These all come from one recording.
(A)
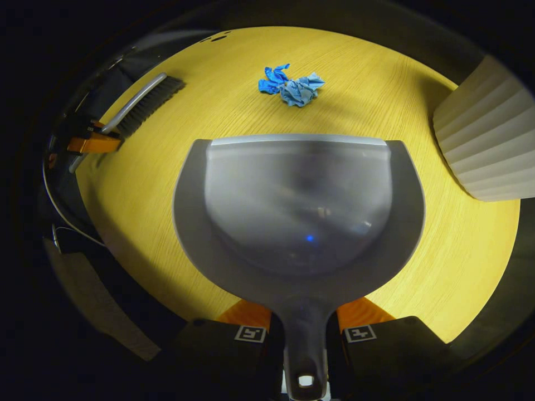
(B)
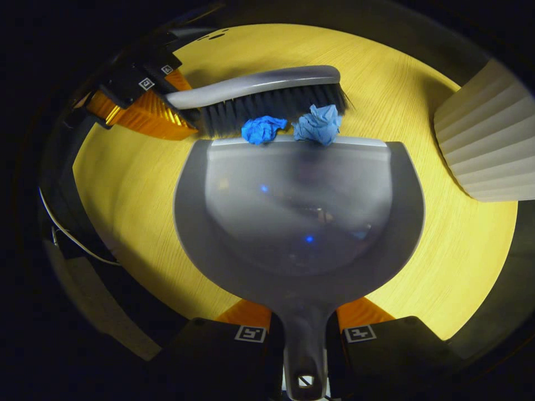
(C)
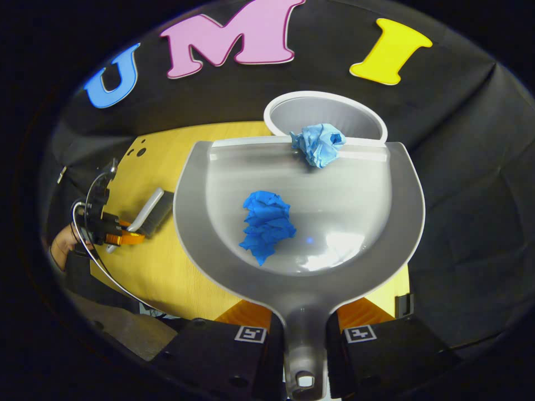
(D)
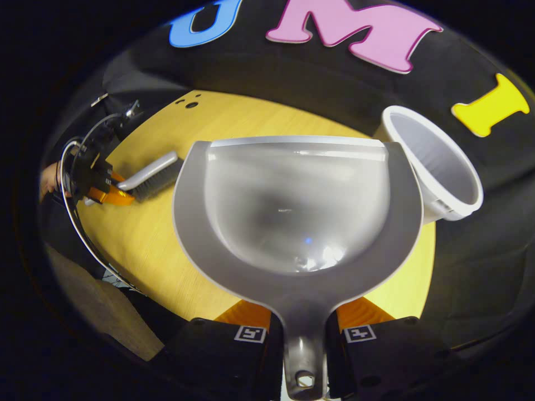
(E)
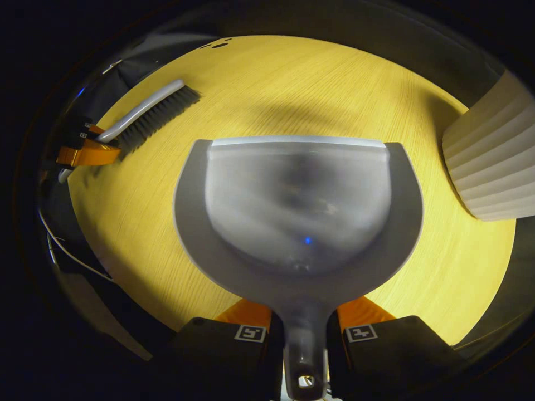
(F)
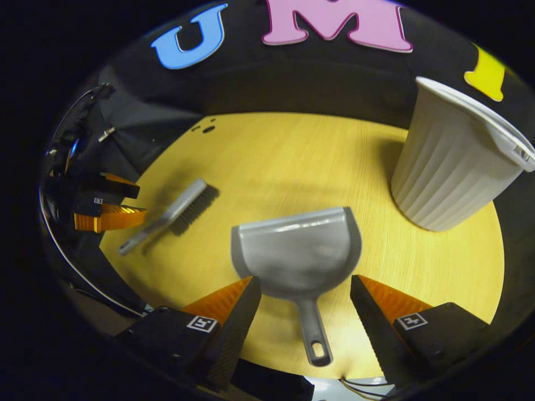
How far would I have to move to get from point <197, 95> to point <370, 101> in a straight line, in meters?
0.566
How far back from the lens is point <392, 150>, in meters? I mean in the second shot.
0.134
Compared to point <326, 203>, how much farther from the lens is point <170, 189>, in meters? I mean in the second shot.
0.046
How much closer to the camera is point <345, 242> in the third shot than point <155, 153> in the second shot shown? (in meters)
0.068
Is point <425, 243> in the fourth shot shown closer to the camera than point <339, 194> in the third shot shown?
No
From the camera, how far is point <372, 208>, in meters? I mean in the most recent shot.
0.279
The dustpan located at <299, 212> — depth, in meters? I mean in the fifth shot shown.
0.151
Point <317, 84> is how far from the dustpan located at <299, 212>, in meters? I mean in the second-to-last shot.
0.215
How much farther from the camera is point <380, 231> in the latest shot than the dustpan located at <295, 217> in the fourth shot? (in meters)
0.092
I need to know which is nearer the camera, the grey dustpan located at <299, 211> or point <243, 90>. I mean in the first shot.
grey dustpan located at <299, 211>
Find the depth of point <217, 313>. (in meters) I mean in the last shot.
0.087
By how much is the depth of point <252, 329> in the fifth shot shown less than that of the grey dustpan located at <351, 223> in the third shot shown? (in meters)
0.071
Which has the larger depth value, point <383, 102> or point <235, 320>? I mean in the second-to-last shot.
point <383, 102>
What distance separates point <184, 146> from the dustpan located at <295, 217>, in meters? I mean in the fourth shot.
0.449
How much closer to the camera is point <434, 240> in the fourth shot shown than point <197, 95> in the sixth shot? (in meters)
0.188
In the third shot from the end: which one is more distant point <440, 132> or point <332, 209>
point <440, 132>
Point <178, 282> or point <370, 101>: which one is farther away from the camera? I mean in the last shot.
point <370, 101>
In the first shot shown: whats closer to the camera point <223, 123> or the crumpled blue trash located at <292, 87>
crumpled blue trash located at <292, 87>
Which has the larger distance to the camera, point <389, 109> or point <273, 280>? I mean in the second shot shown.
point <389, 109>
